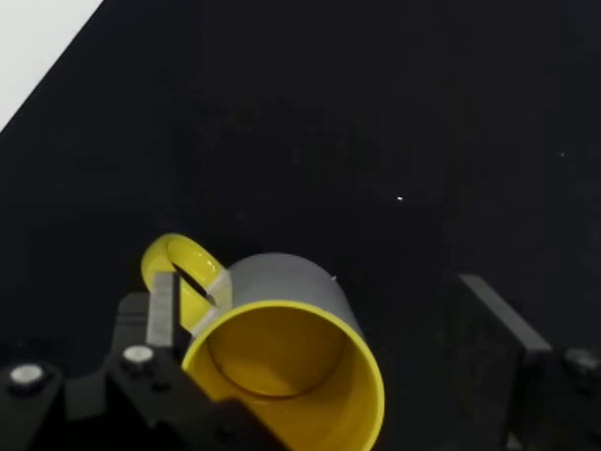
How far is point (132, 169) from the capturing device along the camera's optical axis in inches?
13.70

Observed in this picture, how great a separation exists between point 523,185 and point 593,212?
0.115ft

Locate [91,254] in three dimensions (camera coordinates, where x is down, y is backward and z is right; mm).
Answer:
(16, -357, -114)

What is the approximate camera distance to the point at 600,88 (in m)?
0.344

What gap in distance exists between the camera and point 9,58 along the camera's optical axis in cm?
33.5

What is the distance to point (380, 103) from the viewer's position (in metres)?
0.344

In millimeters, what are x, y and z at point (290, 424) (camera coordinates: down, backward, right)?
(100, -344, -6)

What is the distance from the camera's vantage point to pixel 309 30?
33.6cm

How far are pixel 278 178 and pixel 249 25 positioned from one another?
0.078m

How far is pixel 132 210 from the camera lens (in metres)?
0.352

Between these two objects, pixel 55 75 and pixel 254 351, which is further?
pixel 254 351

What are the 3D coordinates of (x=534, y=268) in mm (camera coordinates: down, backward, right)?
(21, -362, 113)

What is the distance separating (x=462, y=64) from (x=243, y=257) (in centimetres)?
14.2

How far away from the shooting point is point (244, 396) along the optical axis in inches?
14.31

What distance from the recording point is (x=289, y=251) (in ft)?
1.175

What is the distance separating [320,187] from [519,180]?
9.4 centimetres

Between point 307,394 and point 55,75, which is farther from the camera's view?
point 307,394

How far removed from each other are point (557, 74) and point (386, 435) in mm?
201

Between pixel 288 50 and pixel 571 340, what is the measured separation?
20.3 cm

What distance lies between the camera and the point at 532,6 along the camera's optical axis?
336mm
